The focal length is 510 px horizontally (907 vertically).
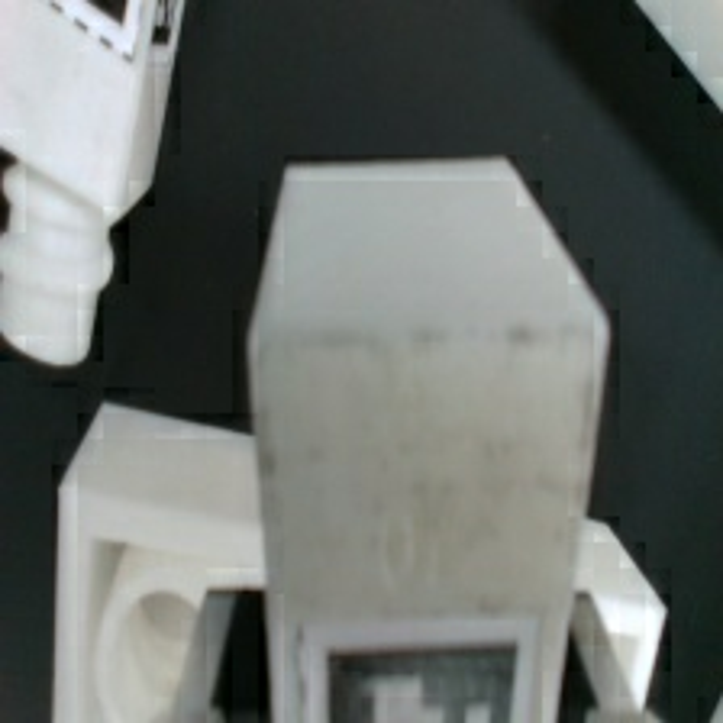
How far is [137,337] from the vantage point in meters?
0.144

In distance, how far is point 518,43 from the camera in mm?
145

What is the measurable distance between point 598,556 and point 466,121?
0.319ft

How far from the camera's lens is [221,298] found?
0.145 meters

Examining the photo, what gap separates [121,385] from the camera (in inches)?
5.72

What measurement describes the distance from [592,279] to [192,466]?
0.127m

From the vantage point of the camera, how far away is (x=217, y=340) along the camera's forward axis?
0.147m

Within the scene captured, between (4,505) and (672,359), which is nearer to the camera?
(4,505)

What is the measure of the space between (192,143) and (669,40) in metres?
0.139

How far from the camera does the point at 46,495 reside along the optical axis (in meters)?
0.147

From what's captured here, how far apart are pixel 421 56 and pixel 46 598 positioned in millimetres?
141

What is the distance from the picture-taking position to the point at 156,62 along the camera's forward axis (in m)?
0.127

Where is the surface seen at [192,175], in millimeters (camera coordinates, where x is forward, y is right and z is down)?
(138, -47, -27)

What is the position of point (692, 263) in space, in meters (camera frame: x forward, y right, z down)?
(0.166, 0.106, -0.017)

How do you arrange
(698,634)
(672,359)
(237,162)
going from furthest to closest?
(698,634) > (672,359) > (237,162)

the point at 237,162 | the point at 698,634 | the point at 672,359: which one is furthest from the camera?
the point at 698,634

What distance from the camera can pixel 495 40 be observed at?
0.144 meters

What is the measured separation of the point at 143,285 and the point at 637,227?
0.148 meters

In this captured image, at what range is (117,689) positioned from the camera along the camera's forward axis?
150 millimetres

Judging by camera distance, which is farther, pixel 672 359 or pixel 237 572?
pixel 672 359

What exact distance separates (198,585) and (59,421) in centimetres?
4.7

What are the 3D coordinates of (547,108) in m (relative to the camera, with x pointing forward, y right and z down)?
(0.150, 0.053, -0.041)

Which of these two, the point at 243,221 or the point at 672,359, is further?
the point at 672,359
